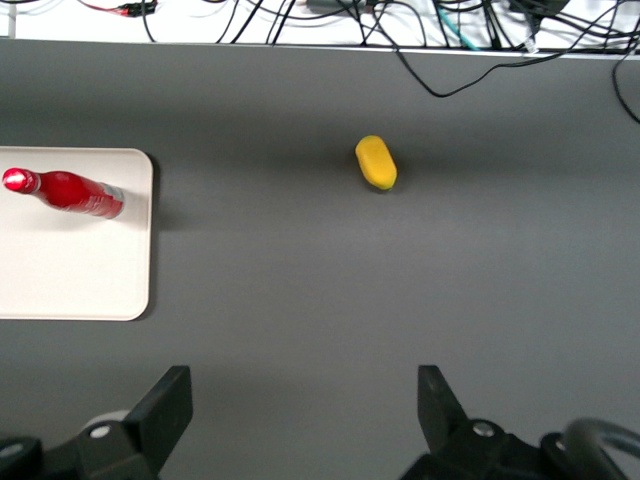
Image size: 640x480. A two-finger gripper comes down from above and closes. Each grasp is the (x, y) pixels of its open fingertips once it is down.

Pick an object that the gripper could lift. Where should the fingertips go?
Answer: [[348, 175], [400, 157]]

